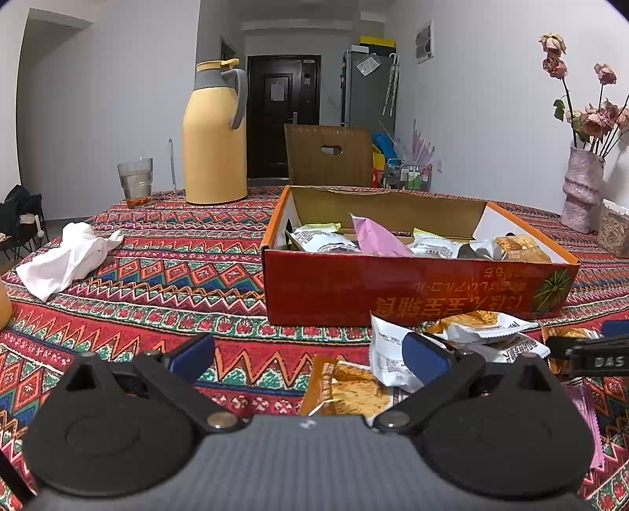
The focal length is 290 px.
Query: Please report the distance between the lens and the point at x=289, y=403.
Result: 0.169 metres
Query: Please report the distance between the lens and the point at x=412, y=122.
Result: 2.267 metres
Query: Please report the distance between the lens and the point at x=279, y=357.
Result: 0.206 metres
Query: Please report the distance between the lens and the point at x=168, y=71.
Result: 2.081 metres
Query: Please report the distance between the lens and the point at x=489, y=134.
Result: 1.197 metres
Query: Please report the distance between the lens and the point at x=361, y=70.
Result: 2.521 metres
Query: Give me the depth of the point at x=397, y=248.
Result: 0.260 metres
